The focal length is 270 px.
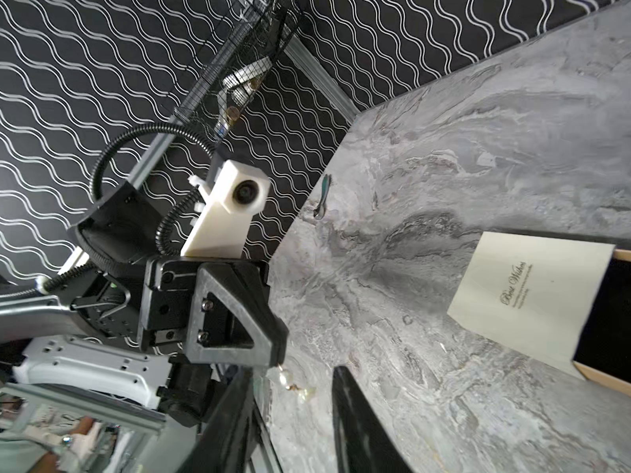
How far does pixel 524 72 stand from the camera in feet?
1.373

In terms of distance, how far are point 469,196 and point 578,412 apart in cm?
23.5

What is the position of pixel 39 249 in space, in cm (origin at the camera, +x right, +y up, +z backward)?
(-61.9, -2.7, -54.3)

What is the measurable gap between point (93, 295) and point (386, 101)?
0.759 meters

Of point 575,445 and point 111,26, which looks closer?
point 575,445

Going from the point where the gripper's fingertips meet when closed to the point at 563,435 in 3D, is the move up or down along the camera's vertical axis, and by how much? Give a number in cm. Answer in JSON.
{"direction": "down", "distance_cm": 8.5}

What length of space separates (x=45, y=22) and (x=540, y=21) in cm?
93.5

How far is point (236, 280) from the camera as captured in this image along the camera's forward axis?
0.598 ft

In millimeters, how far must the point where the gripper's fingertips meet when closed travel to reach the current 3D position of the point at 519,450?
230

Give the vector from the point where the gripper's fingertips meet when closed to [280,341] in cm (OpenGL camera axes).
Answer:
(-1.3, -0.7, -5.4)

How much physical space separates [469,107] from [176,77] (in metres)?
0.643

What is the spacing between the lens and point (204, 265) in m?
0.181

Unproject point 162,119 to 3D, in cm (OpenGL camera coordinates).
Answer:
(-37.9, 26.9, -61.9)

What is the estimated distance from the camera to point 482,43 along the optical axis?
1.737 feet

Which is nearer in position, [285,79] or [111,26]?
[111,26]

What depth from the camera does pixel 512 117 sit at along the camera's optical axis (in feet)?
1.280

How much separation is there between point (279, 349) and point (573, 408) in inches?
8.97

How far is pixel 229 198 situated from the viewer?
18.9 cm

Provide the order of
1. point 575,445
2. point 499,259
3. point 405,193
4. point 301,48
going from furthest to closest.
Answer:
1. point 301,48
2. point 405,193
3. point 499,259
4. point 575,445

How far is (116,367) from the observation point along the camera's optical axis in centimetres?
37.9

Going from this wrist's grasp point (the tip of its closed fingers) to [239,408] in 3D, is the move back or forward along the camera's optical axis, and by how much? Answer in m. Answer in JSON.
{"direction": "back", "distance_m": 0.026}

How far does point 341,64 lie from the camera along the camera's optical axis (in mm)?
749

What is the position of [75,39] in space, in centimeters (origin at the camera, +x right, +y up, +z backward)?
(-52.0, 39.7, -52.2)

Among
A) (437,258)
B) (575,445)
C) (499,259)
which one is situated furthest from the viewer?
(437,258)

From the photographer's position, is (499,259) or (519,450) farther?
(499,259)

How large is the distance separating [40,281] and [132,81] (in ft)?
1.664

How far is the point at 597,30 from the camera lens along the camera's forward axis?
0.366 m
